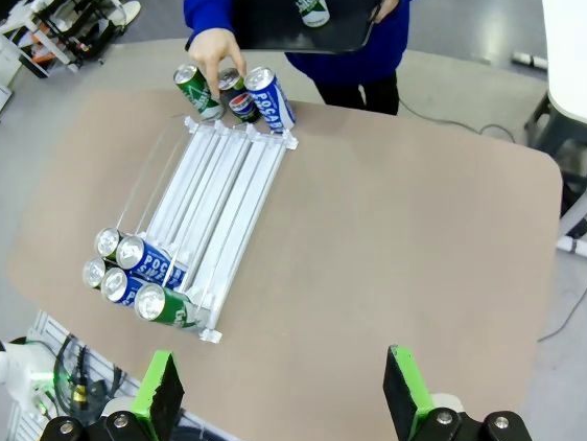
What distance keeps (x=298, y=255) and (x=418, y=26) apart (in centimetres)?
185.4

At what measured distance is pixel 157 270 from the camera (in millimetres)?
552

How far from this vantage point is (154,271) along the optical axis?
21.42 inches

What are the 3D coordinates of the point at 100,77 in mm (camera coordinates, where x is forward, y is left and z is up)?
(2494, 1458, 1098)

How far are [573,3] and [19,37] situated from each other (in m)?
3.993

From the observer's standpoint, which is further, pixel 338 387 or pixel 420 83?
pixel 420 83

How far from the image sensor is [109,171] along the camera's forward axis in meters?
0.803

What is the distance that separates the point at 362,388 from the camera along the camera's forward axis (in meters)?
0.500

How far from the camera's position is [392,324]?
0.523 m

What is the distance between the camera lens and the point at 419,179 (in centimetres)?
59.1

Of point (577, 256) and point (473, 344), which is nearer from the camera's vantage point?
point (473, 344)

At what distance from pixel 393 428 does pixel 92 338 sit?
0.579m

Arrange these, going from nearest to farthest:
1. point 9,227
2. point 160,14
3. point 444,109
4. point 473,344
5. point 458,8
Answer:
point 473,344 < point 444,109 < point 458,8 < point 9,227 < point 160,14

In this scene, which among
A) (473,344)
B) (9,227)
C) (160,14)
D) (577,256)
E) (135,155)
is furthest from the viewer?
(160,14)

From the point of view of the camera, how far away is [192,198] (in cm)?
69.4

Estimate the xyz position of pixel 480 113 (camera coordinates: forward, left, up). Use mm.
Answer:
(1587, -876, 509)

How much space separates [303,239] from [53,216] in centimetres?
65.1

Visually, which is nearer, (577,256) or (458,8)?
(577,256)

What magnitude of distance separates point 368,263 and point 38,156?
110.46 inches

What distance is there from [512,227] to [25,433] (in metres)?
1.304

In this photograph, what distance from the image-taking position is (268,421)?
51.7 centimetres

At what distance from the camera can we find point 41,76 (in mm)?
2787

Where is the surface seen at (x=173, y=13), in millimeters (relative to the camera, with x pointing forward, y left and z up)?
(2562, 926, 1627)
